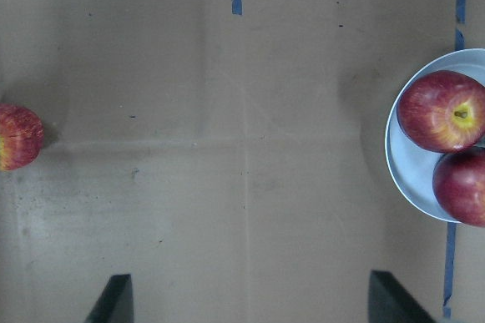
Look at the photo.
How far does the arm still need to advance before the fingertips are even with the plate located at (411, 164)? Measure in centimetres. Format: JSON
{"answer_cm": 26.4}
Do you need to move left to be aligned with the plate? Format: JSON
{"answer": false}
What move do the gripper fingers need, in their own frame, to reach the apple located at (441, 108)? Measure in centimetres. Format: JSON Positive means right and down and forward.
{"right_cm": 18.6, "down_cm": -6.9, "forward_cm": 19.9}
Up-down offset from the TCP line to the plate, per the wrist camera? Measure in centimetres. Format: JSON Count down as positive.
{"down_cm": -0.7}
